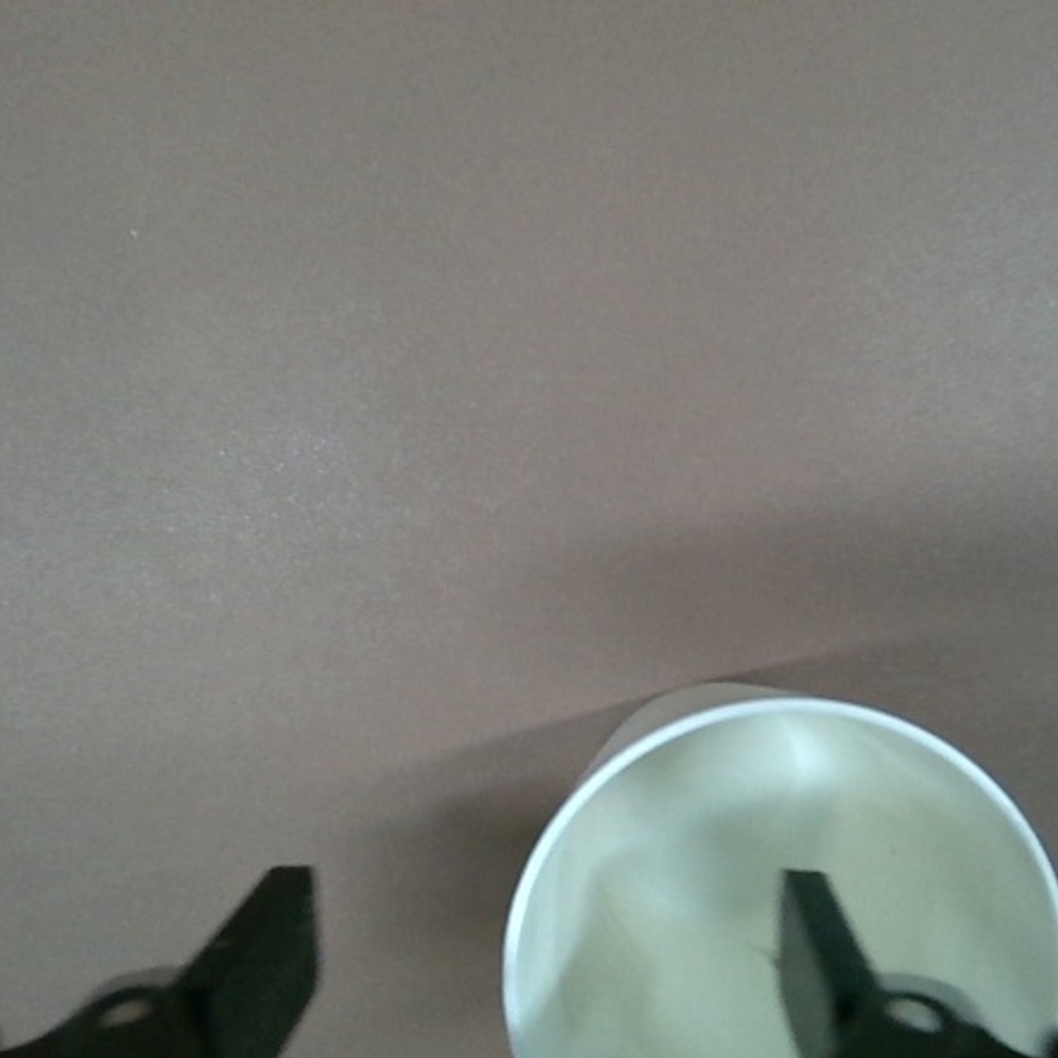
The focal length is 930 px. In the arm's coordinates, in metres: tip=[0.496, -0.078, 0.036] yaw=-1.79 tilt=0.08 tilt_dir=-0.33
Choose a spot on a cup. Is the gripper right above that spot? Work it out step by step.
Cup: pixel (672, 956)
Where the gripper would land: (546, 933)
Offset right in the image ~ 0.025 m
Offset up in the image ~ -0.018 m
Image right, in the arm's axes = (cos(yaw), sin(yaw)) = (cos(-1.79), sin(-1.79)) = (-0.217, -0.976)
Image up, in the arm's axes = (-sin(yaw), cos(yaw)) = (0.976, -0.217)
Move = offset right * image right + offset up * image up = 0.025 * (-0.217, -0.976) + (-0.018) * (0.976, -0.217) = (-0.023, -0.020) m
New position = tip + move = (0.496, -0.078) + (-0.023, -0.020) = (0.473, -0.098) m
Distance to move = sqrt((-0.023)**2 + (-0.020)**2) = 0.030 m
Lined up (within 0.02 m)? 0.030 >= 0.02, so no
